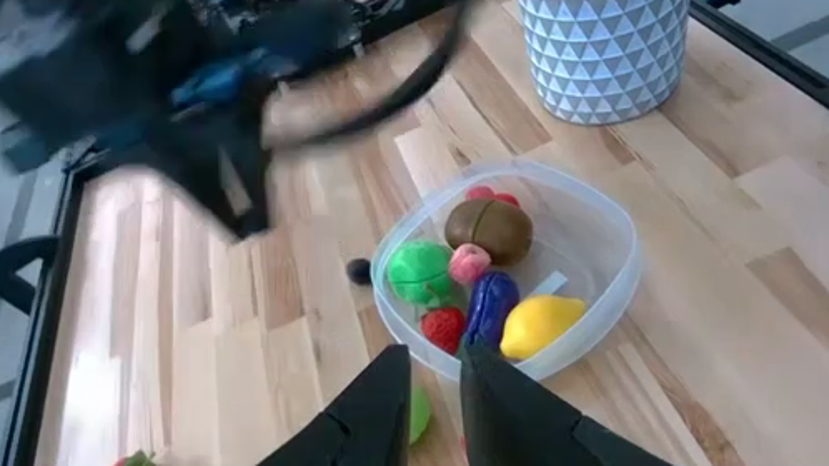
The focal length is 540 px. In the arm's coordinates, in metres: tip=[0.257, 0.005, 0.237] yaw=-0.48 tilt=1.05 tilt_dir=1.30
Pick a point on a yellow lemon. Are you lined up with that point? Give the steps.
Yellow lemon: pixel (541, 323)
Spot straight below the gripper: below the picture
Gap right in the picture ≈ 0.014 m
Gap up in the picture ≈ 0.130 m
Picture right, in the arm's axes = (cos(yaw), sin(yaw)) = (cos(-0.48), sin(-0.48)) = (0.887, -0.462)
Picture up, in the arm's axes = (-sin(yaw), cos(yaw)) = (0.462, 0.887)
Move = gap right · picture right + gap up · picture up = 0.014 · (0.887, -0.462) + 0.130 · (0.462, 0.887) = (0.072, 0.109) m
Target = tip + move = (0.257, 0.005) + (0.072, 0.109) = (0.329, 0.114) m
Length of the move = √(0.072² + 0.109²) = 0.131 m
Lined up (within 0.02 m)? 0.131 ≥ 0.02, so no
